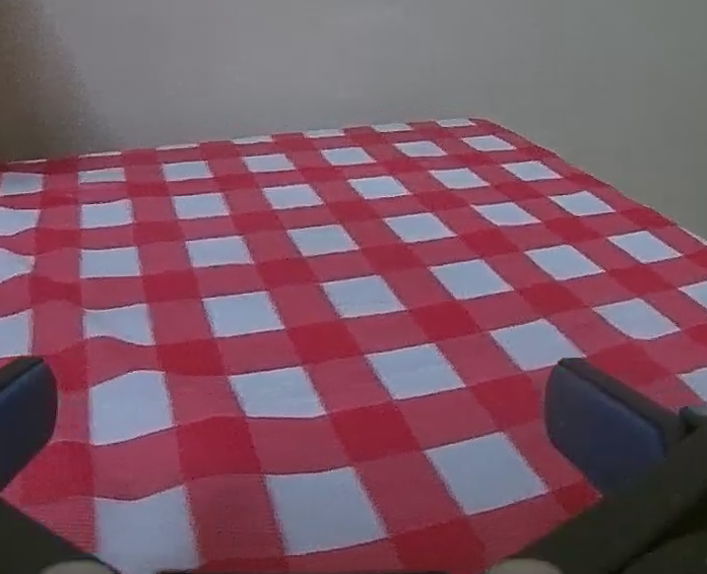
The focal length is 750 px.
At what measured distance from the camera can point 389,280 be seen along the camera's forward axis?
36.2 cm

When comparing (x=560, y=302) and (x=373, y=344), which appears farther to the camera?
(x=560, y=302)

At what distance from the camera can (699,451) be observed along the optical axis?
0.268ft

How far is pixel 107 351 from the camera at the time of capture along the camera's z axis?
0.295 metres

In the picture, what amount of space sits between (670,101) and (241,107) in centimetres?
45.5

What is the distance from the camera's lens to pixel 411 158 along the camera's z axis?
51.6 centimetres

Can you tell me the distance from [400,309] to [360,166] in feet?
0.618

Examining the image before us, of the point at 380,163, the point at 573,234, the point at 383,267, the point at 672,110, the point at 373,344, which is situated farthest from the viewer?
the point at 672,110

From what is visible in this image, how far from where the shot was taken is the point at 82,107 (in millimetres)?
533

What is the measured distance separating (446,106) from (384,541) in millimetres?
488

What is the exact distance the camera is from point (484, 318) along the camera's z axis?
33.4 centimetres

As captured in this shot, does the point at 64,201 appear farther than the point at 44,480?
Yes

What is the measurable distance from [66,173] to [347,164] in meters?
0.190

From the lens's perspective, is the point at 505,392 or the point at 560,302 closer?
the point at 505,392

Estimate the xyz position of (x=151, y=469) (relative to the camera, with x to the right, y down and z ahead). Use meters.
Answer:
(-0.064, 0.061, 0.236)

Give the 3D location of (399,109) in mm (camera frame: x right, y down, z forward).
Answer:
(40, -149, 625)

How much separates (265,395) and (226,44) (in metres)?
0.359

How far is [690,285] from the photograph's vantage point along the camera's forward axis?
354 mm

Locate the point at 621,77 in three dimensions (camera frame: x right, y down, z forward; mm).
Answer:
(267, -199, 695)

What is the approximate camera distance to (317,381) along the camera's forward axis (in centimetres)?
29.0

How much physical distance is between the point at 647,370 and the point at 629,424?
8.01 inches

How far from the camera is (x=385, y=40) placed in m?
0.594

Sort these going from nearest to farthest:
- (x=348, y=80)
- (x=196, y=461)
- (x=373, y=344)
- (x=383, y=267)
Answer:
(x=196, y=461) → (x=373, y=344) → (x=383, y=267) → (x=348, y=80)
